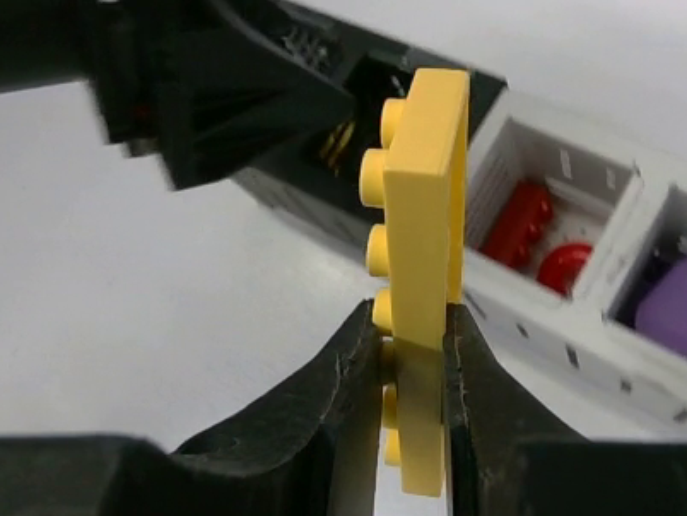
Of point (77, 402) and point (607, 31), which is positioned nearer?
point (607, 31)

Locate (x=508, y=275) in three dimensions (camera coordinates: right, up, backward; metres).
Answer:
(0.081, -0.009, -0.324)

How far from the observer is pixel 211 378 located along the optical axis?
20.20 inches

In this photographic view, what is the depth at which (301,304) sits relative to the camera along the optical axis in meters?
0.505

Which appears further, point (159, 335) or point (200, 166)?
point (159, 335)

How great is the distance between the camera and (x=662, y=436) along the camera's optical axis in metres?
0.389

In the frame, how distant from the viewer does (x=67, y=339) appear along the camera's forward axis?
0.569m

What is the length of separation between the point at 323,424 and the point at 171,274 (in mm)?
487

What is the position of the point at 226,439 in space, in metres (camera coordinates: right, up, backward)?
(-0.013, -0.021, -0.079)

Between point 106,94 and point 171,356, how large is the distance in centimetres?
31.4

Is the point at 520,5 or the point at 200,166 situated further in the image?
the point at 520,5

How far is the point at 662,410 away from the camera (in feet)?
1.152

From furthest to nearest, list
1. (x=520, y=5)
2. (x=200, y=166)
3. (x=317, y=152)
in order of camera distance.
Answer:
(x=520, y=5) > (x=317, y=152) > (x=200, y=166)

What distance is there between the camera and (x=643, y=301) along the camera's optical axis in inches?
13.47

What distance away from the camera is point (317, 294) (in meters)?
0.503

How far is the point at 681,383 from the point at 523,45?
1.037ft

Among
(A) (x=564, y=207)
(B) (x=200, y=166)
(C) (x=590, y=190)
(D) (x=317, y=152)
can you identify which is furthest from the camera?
(A) (x=564, y=207)

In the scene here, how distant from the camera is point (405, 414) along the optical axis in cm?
14.3

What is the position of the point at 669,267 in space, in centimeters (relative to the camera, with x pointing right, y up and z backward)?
(19.0, -0.6, -37.2)

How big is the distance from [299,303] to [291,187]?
0.455ft

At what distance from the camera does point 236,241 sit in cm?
54.1

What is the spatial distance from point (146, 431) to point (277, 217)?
0.604 ft

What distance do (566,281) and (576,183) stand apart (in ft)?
0.209
